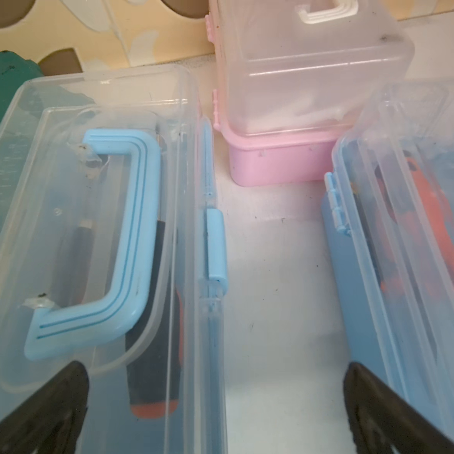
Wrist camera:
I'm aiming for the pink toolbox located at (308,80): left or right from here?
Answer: right
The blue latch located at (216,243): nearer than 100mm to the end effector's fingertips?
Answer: yes
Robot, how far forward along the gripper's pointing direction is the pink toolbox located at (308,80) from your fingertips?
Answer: about 15.8cm
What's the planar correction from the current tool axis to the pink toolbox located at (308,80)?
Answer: 6.9cm to the right, 9.3cm up
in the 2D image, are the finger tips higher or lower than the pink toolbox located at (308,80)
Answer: lower
